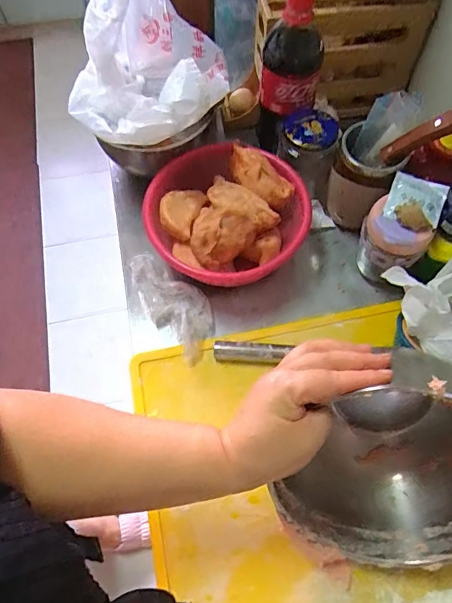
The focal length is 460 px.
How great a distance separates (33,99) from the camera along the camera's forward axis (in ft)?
6.73

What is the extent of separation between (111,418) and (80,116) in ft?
1.36

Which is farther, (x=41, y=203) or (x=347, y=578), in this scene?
(x=41, y=203)

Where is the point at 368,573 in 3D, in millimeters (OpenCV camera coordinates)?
(154, 293, 491)

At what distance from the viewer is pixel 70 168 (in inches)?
71.16

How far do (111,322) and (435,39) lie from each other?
46.86 inches

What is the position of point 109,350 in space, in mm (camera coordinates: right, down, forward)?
(-388, 161, 1516)

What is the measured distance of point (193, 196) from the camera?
63.8cm

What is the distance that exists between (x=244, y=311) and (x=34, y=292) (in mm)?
1216

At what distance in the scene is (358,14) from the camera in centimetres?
65.0

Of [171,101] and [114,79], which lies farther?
[114,79]

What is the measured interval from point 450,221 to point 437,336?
5.98 inches

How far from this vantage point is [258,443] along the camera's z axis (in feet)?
1.14

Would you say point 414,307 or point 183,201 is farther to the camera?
point 183,201

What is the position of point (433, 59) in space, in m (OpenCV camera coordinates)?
(0.289, -0.337, 0.636)

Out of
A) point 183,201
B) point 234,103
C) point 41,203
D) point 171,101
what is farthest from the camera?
point 41,203

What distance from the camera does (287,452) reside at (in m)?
0.35

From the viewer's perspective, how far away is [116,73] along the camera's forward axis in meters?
0.63

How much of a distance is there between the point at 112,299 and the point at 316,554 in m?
1.29

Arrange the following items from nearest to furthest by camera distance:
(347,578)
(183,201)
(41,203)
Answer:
(347,578), (183,201), (41,203)

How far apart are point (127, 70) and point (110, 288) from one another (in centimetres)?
105.1

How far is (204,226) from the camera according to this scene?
57.5 centimetres

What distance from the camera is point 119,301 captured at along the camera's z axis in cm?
162.7
